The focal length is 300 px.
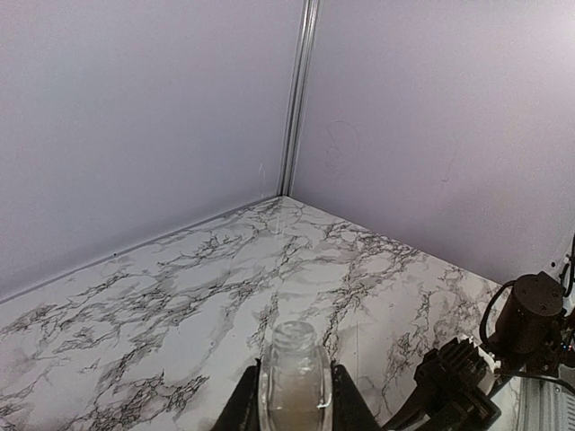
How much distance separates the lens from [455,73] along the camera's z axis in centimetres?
57.6

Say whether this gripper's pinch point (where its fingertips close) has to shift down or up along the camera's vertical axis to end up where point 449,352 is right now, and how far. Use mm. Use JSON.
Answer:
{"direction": "down", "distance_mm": 42}

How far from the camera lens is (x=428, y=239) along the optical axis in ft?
2.40

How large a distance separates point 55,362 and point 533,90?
98.2 centimetres

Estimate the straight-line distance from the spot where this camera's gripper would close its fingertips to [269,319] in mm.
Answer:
359

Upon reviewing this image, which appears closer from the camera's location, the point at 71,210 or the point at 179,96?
the point at 71,210

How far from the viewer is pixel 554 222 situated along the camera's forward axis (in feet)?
1.72

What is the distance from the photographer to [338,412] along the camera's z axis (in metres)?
0.07

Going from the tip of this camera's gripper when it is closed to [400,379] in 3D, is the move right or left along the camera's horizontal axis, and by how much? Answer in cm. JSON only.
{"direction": "right", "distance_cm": 14.3}

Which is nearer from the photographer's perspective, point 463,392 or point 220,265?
point 463,392

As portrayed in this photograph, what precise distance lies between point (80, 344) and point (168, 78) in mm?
481

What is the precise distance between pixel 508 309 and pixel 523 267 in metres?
0.52

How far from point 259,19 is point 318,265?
0.58 metres

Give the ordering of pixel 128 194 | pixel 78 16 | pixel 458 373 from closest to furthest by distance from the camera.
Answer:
pixel 458 373
pixel 78 16
pixel 128 194

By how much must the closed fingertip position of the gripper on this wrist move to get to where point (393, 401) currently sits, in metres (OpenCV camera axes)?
(0.125, 0.173, 0.226)

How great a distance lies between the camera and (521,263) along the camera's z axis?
0.59 meters

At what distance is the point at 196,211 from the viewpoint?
69.0 cm

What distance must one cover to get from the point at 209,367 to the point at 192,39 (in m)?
0.58

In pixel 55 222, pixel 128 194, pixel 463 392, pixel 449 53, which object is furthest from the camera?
pixel 449 53

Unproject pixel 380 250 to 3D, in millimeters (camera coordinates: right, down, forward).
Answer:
(199, 68, 672)

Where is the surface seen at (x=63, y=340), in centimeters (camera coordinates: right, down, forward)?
(-31.9, 16.6, 31.4)

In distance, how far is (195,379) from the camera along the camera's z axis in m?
0.32

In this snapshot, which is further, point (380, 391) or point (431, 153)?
point (431, 153)

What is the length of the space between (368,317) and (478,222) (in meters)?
0.40

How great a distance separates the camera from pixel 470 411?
20.1 cm

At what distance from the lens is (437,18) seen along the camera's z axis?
0.55 meters

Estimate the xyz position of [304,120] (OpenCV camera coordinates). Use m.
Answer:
(0.032, -0.293, 0.852)
